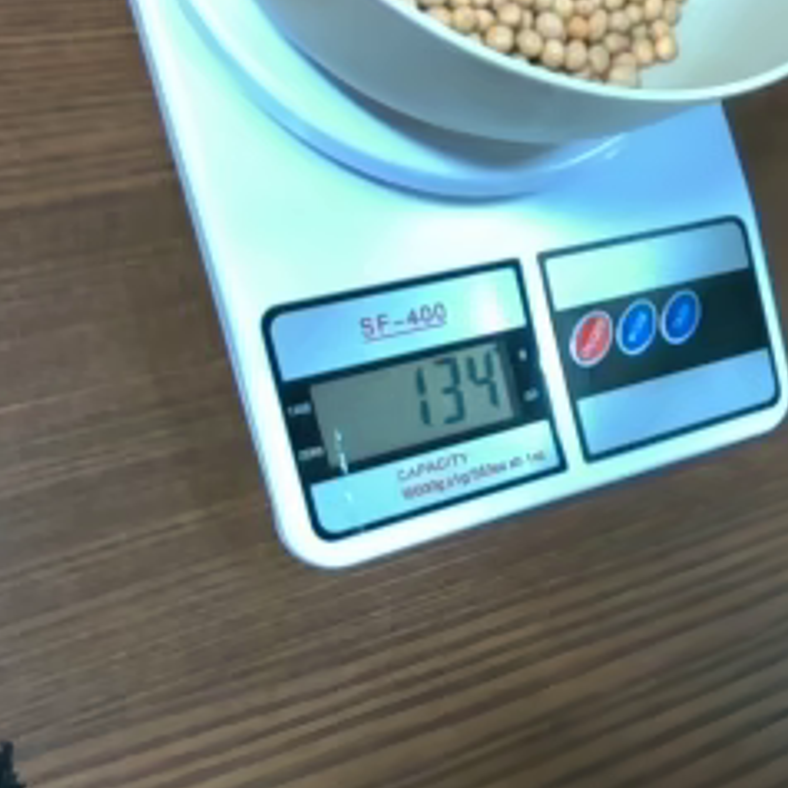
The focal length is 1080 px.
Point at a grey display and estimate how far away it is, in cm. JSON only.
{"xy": [422, 402], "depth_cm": 26.0}
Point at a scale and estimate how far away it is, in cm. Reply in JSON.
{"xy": [501, 309], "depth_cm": 27.0}
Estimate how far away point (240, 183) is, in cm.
24.4
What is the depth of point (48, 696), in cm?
23.3
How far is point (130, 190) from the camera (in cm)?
25.6
